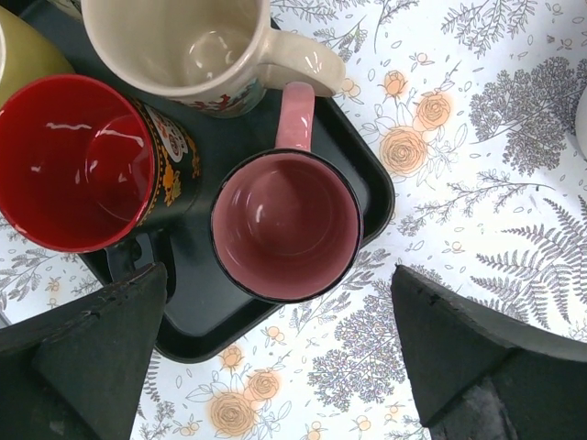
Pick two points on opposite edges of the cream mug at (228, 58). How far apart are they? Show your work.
True span ≈ 12.4 cm
Endpoints: (102, 58), (340, 58)
Span in the image = 340 − 102 = 238 px
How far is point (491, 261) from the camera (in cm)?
33.5
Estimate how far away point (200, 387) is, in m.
0.360
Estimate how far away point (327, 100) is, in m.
0.307
